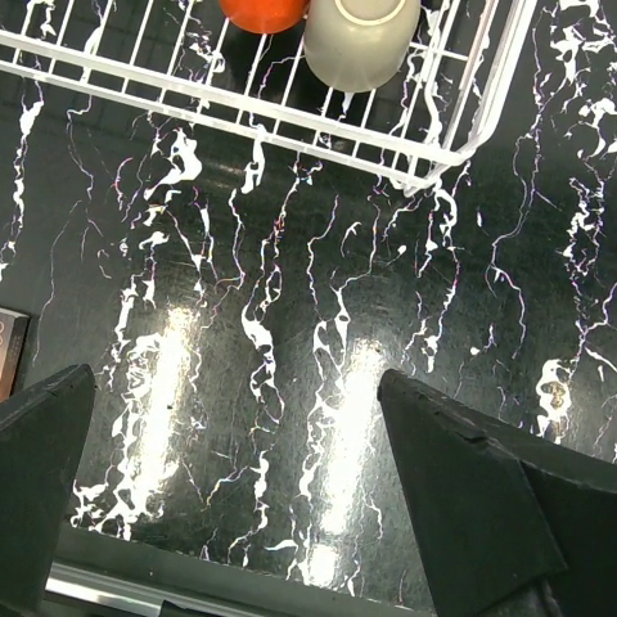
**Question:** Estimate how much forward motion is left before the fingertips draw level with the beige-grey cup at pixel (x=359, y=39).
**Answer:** Roughly 21.2 cm.

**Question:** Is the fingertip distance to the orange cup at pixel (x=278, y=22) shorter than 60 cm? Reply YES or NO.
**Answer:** YES

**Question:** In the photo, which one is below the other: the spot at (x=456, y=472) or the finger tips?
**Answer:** In the photo, the spot at (x=456, y=472) is below the finger tips.

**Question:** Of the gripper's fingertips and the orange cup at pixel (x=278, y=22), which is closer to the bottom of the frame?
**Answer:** The gripper's fingertips are closer to the bottom edge than the orange cup at pixel (x=278, y=22).

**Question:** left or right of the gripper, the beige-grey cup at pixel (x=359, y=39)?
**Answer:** Right, I think.

